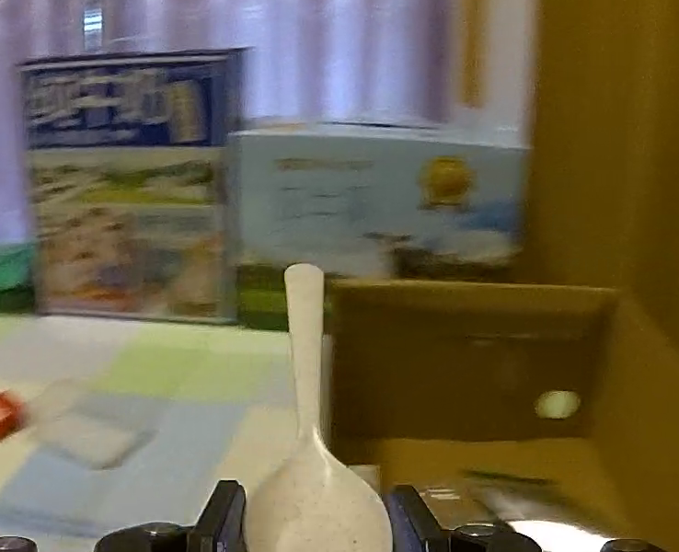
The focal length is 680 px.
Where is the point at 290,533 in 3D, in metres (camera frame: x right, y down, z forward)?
(-0.009, 0.049, 0.126)

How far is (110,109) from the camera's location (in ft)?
2.07

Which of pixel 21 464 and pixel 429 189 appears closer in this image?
pixel 21 464

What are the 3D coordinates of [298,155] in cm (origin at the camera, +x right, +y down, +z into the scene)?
(-3.7, -11.2, 63.1)

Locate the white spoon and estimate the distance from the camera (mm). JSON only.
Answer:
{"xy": [317, 531], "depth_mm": 126}

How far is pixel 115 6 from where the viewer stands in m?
1.49

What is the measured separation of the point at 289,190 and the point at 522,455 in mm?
318

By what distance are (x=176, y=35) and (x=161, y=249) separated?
1025 millimetres

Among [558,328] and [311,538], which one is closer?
[311,538]

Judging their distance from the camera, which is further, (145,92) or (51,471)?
(145,92)

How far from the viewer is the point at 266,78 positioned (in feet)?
5.07

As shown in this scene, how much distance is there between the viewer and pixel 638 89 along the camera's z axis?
715mm

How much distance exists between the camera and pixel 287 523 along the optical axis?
127mm

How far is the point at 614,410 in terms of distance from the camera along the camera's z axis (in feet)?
1.54

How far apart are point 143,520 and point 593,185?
601 mm

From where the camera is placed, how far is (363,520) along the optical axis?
0.13 meters

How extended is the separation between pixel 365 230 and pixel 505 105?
34.0 cm

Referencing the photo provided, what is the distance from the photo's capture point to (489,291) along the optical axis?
47.2 centimetres
